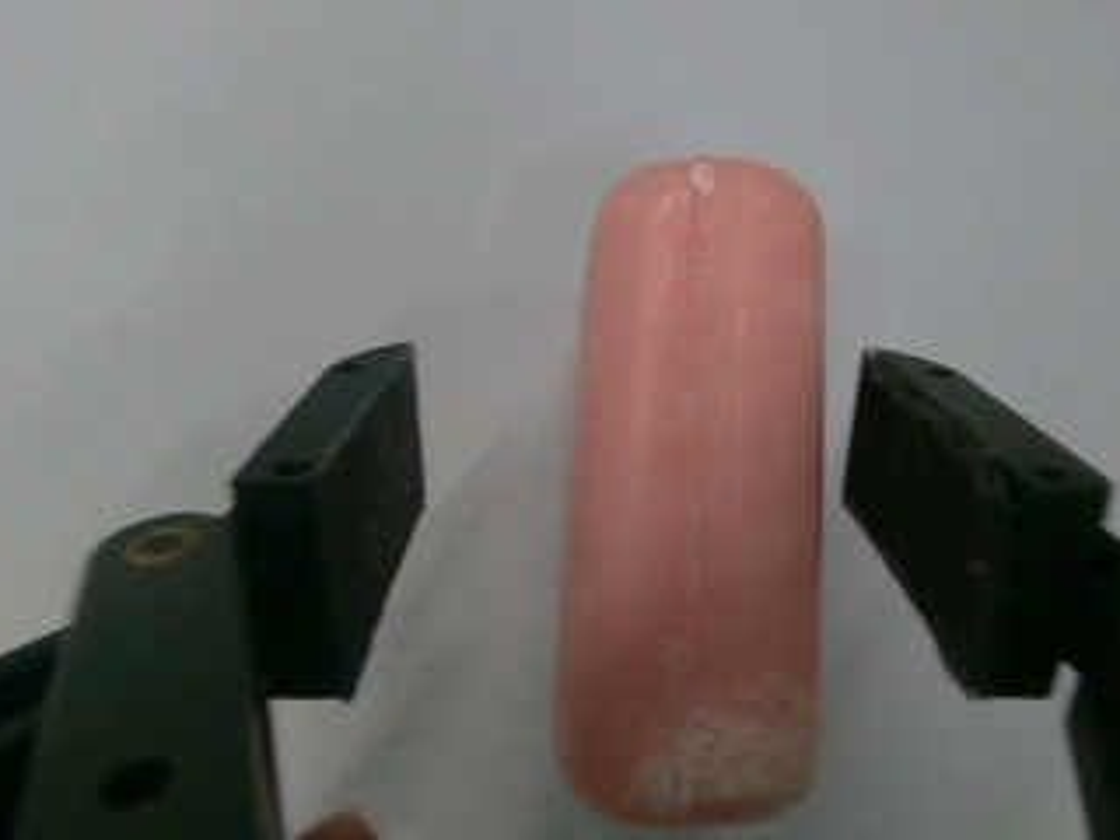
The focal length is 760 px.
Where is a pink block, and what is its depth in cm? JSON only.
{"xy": [687, 656], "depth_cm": 8.0}
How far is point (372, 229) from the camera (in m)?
0.144
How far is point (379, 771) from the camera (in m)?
0.126
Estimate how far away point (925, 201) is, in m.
0.147
